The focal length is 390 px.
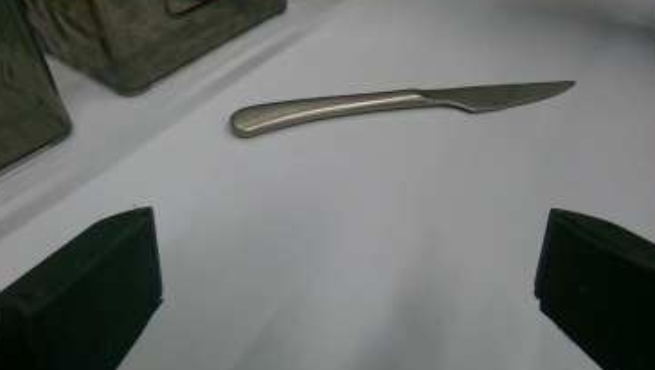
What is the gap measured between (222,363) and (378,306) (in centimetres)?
5.8

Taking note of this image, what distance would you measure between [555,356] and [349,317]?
0.075 metres

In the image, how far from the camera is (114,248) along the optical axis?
0.069 m

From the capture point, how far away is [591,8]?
1.214 feet

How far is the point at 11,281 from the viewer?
0.430ft

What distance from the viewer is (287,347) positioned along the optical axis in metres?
0.130

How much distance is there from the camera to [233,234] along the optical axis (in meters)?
0.157

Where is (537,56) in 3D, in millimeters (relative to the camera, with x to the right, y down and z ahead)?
(154, -94, 293)

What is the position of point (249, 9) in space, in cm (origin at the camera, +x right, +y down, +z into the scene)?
(-5.1, -11.4, 25.5)

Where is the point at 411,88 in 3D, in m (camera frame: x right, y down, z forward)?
(0.049, -0.056, 0.233)

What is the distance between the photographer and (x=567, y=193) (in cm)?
19.8

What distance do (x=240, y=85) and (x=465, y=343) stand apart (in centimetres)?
17.5

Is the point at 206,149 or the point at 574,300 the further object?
the point at 206,149

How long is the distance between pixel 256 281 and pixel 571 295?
100mm

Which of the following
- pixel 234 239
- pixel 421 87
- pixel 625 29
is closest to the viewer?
pixel 234 239

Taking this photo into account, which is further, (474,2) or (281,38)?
(474,2)

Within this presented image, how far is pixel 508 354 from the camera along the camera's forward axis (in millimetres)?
138

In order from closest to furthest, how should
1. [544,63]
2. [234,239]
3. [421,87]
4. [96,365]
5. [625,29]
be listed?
1. [96,365]
2. [234,239]
3. [421,87]
4. [544,63]
5. [625,29]

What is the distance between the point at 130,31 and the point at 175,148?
0.061 meters

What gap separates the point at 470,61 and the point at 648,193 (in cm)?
13.2

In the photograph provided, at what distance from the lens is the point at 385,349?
13.3cm

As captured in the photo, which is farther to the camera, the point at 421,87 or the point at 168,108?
the point at 421,87

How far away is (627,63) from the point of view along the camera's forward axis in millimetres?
300
